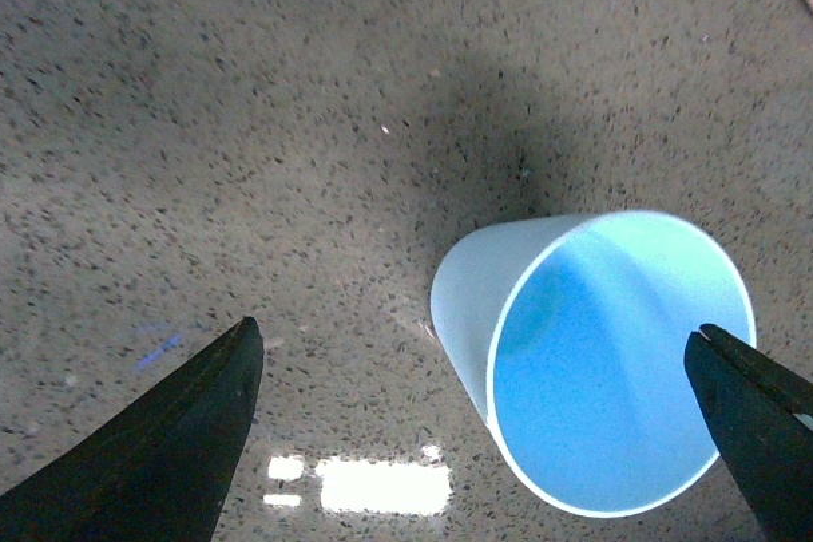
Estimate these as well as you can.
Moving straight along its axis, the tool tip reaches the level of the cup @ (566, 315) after 8.0 cm.
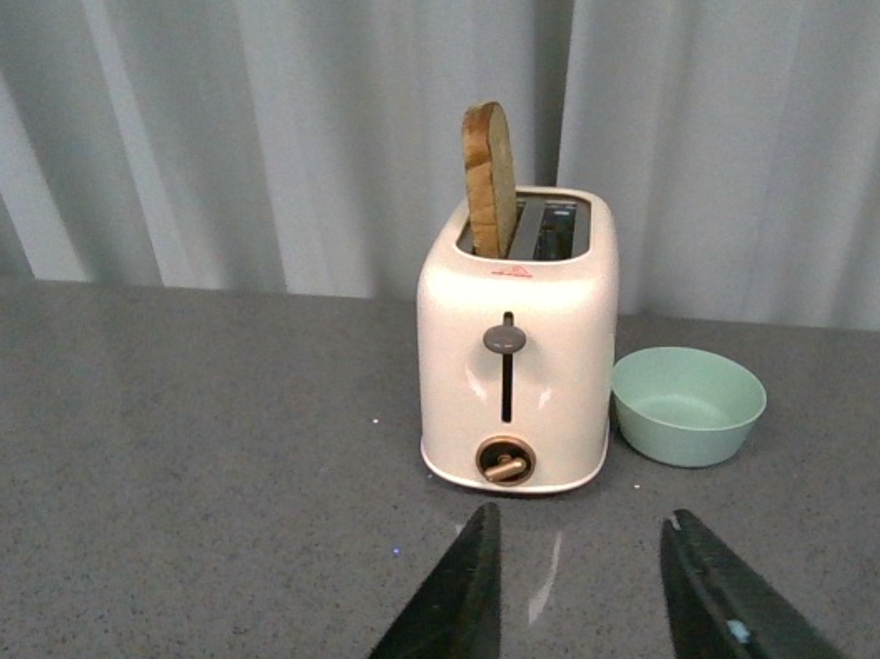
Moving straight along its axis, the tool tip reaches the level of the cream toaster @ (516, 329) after 26.3 cm.
